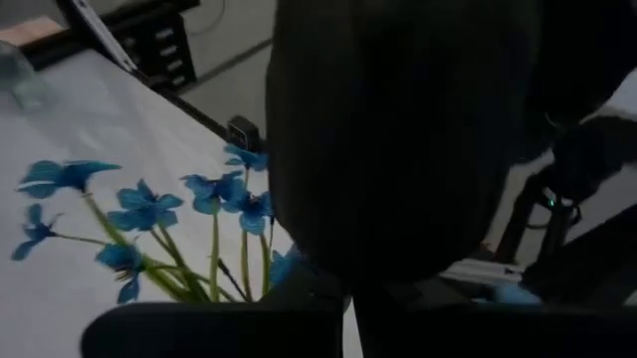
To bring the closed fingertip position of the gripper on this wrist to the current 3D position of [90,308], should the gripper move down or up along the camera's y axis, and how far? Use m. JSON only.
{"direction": "down", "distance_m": 0.134}

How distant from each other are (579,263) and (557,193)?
28.8 centimetres

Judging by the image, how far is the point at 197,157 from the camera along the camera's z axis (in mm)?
530

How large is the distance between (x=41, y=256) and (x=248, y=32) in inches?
83.33

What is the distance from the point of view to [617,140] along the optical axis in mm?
427

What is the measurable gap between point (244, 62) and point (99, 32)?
1440 mm

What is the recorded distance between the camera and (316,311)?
35mm

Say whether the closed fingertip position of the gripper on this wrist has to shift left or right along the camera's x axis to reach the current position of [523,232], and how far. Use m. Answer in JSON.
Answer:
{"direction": "right", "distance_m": 0.306}

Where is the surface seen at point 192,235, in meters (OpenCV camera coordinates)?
(-0.181, 0.075, 0.453)

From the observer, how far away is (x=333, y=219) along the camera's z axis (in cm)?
6.6

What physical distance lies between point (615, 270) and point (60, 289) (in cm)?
55.9

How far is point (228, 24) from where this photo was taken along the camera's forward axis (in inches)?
88.23

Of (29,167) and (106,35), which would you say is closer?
(29,167)

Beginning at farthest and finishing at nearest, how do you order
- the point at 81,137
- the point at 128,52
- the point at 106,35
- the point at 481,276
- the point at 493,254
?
the point at 128,52
the point at 106,35
the point at 81,137
the point at 493,254
the point at 481,276

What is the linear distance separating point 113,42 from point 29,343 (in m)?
0.543

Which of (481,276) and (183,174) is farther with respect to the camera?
(183,174)

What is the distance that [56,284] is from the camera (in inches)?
15.61

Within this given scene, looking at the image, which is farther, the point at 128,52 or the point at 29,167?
the point at 128,52

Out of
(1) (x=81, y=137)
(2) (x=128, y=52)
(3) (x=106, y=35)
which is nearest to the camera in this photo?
(1) (x=81, y=137)

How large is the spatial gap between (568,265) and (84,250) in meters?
0.547

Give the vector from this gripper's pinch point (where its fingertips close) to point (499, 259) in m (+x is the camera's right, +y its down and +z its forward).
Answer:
(0.253, 0.095, 0.362)

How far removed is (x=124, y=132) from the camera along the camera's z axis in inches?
21.46

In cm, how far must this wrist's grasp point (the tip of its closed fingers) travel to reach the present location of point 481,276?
33.0

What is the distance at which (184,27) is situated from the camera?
80.8cm

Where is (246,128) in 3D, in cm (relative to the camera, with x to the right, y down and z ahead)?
(-11.7, -8.4, 50.7)

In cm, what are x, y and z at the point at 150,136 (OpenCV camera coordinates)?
(-28.9, -7.7, 54.6)

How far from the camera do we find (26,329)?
367 mm
